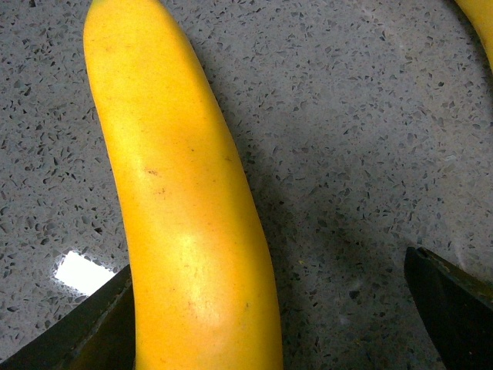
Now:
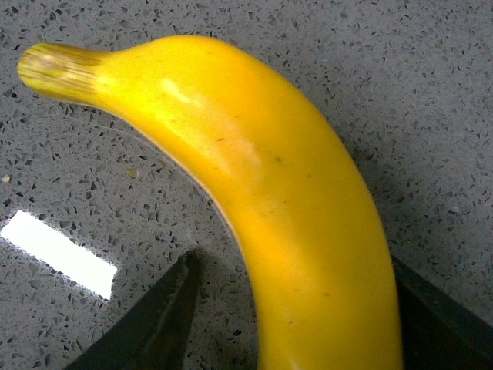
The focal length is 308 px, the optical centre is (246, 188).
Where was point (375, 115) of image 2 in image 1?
out of view
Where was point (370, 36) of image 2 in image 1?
out of view
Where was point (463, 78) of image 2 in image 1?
out of view
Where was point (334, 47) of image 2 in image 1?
out of view
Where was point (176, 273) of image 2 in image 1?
on the gripper
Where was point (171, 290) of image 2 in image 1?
on the gripper
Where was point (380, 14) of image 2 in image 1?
out of view
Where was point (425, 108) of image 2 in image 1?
out of view
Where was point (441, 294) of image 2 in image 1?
on the gripper
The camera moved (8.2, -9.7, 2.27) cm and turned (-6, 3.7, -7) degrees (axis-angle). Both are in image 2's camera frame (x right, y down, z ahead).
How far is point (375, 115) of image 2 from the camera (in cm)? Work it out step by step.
In image 1: out of view, so can't triangulate
Depth ≈ 11.6 cm
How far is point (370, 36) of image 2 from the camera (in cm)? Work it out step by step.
In image 1: out of view, so can't triangulate
Depth ≈ 11.9 cm
